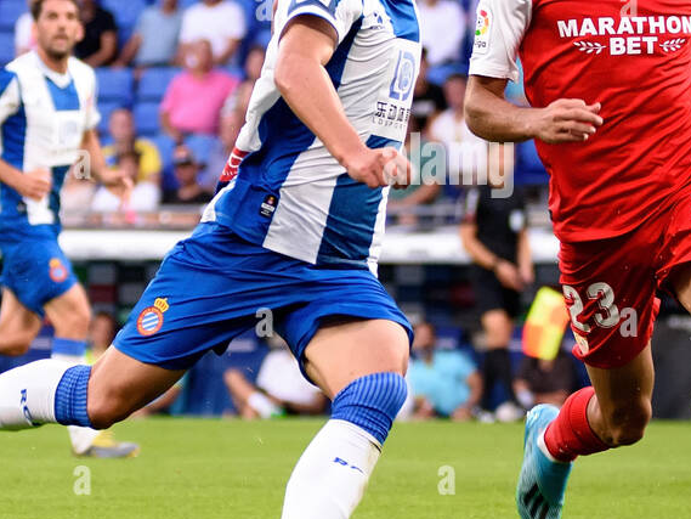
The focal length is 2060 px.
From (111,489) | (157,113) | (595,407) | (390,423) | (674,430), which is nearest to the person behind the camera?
(390,423)

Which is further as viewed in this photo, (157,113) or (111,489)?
(157,113)

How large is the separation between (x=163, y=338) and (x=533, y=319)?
10.7 meters

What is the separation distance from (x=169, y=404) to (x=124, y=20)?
406 centimetres

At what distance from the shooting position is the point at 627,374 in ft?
22.6

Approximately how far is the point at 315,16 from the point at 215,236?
29.9 inches

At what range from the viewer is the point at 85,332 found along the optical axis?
40.8 ft

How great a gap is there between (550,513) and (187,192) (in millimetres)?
10462

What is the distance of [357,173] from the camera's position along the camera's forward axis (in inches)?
200

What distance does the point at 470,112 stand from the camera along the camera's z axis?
6.32 m

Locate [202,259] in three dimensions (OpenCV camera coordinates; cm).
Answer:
(-41, 0, 593)

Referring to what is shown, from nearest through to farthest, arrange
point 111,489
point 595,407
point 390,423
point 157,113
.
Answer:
point 390,423 < point 595,407 < point 111,489 < point 157,113

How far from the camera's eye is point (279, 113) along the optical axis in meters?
5.91

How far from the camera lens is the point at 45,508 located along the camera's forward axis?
9311mm

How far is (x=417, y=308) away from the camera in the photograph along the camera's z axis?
56.6ft

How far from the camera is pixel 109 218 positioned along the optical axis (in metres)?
17.1

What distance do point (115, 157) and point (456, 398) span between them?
11.7 feet

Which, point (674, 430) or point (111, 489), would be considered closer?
point (111, 489)

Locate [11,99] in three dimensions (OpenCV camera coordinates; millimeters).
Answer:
(-1928, -928, 12010)

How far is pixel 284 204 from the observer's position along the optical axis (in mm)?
5830

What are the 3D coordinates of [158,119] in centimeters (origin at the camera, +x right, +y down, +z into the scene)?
(-169, -127, 1876)

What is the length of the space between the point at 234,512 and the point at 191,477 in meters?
1.98
